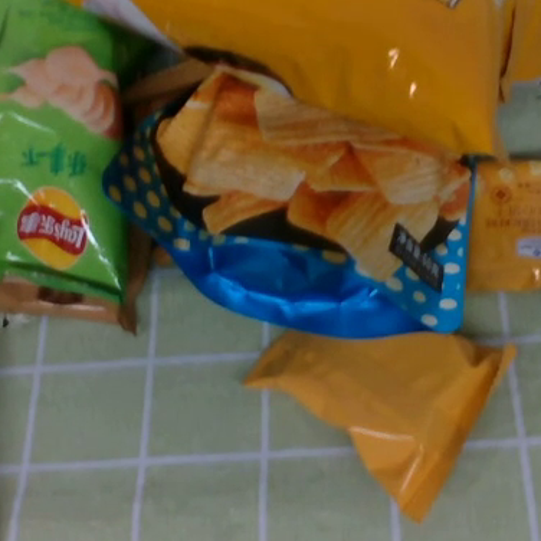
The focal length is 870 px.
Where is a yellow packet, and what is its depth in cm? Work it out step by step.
Location: (409, 396)
Endpoints: (284, 334), (468, 436)
Apparent size = sqrt((468 - 284)**2 + (436 - 334)**2) = 210 px
Actual size ~ 8.1 cm
Depth = focal length * actual size / apparent size = 870 * 8.1 / 210 = 33.6 cm
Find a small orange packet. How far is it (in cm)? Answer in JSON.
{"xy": [537, 216], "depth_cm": 33.0}
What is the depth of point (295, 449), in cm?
32.8
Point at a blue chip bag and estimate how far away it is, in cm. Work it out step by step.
Location: (312, 220)
Endpoints: (127, 143), (464, 284)
Apparent size = sqrt((464 - 127)**2 + (284 - 143)**2) = 365 px
Actual size ~ 13.2 cm
Depth = focal length * actual size / apparent size = 870 * 13.2 / 365 = 31.5 cm
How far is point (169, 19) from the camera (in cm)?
29.0
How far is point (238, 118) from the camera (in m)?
0.315
